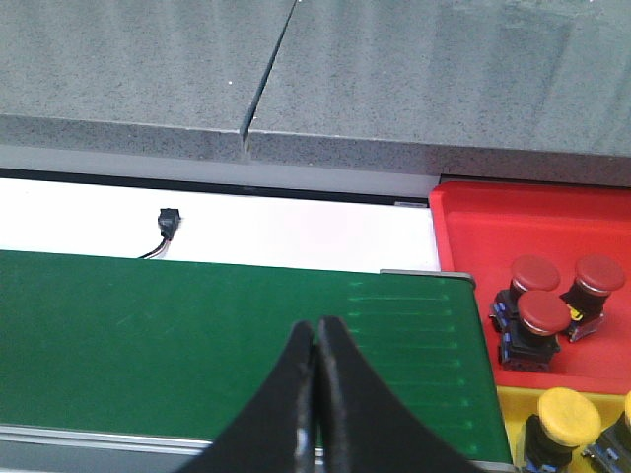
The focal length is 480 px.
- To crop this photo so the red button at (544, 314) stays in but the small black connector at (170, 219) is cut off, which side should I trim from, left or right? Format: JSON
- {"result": "left"}
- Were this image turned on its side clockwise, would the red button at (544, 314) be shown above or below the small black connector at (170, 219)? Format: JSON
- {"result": "below"}
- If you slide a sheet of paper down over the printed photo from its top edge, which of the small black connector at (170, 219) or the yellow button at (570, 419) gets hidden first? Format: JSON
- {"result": "the small black connector"}
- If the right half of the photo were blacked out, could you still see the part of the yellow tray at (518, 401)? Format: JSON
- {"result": "no"}
